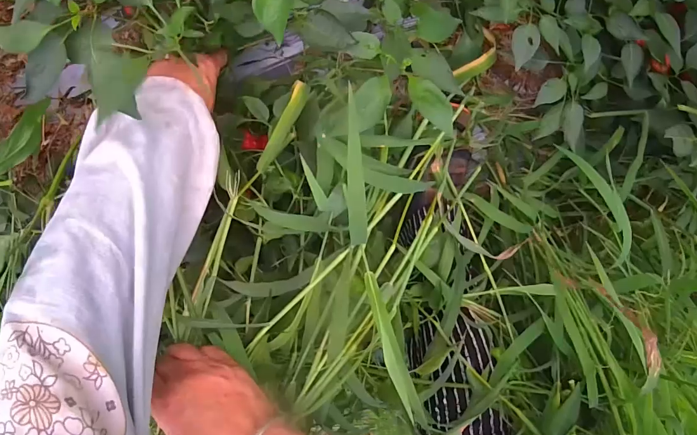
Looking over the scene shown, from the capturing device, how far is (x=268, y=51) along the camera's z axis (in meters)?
0.433

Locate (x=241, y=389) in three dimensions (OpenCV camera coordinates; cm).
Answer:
(-7.4, 12.2, 24.8)

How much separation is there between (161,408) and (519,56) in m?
0.418

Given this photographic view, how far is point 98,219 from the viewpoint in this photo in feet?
0.630

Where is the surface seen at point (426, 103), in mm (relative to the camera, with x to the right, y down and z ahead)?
(58, -84, 275)

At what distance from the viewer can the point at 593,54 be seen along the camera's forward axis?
0.284 metres

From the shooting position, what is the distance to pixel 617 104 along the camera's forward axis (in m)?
0.381

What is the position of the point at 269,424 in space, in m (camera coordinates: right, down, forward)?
(-0.052, 0.143, 0.236)

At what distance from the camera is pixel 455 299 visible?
38.8 cm

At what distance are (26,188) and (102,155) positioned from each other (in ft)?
1.269

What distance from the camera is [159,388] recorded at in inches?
8.90

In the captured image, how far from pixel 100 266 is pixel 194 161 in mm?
138

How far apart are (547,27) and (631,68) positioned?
90mm

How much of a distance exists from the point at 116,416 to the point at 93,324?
4.8 centimetres

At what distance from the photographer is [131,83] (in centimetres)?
21.8

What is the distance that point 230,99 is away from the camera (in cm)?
40.9

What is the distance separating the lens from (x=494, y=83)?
1.620ft
